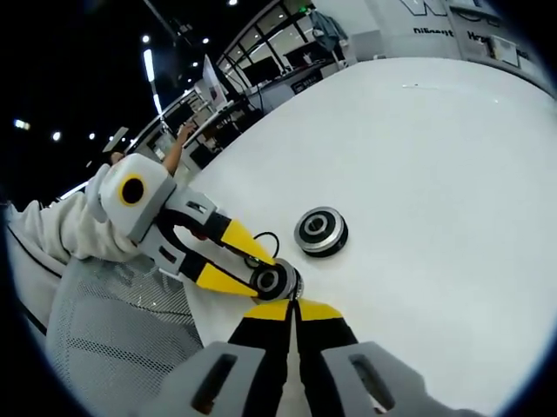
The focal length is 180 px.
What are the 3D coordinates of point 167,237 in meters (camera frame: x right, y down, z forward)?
(-0.110, 0.022, 0.141)

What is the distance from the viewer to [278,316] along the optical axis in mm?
79

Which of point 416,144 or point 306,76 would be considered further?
point 306,76

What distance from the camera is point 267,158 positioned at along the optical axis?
1.078 ft

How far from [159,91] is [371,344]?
5241 millimetres

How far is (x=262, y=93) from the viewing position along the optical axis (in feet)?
6.440

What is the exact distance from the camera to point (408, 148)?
0.560 feet

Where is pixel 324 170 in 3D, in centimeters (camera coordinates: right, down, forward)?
(4.5, -5.3, 22.0)

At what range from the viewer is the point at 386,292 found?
0.336ft

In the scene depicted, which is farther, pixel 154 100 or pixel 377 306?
pixel 154 100

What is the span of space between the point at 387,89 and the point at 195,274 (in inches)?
18.94

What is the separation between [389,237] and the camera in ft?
0.414

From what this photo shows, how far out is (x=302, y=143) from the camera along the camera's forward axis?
30.1 cm

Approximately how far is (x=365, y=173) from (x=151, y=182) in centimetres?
20.5

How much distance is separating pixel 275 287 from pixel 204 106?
4.338 metres

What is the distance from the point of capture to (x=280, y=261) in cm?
14.1

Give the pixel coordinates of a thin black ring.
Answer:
(262, 241)

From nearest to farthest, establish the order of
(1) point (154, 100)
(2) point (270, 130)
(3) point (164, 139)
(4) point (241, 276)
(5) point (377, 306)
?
(5) point (377, 306)
(4) point (241, 276)
(2) point (270, 130)
(1) point (154, 100)
(3) point (164, 139)
